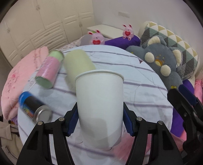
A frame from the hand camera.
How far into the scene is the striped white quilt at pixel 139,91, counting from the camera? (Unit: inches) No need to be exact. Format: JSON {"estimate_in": 7}
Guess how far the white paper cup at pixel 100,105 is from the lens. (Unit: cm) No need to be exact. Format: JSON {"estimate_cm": 8}
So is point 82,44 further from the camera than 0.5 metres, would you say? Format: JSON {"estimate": true}
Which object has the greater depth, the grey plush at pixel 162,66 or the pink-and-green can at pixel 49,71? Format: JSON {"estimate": "grey plush"}
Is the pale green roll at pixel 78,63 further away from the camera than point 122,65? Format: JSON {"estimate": false}
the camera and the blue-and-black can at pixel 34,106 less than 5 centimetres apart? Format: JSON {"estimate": false}
